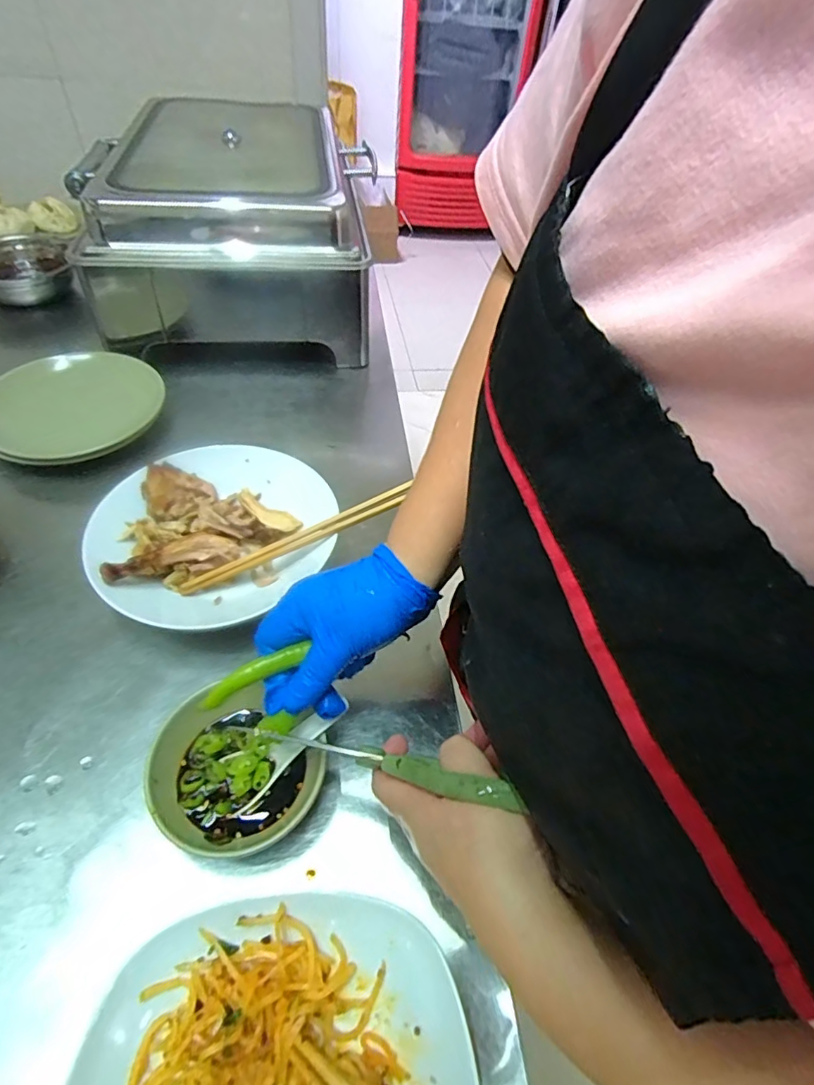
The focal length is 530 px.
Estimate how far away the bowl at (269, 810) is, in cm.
37.7
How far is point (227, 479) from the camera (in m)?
0.473
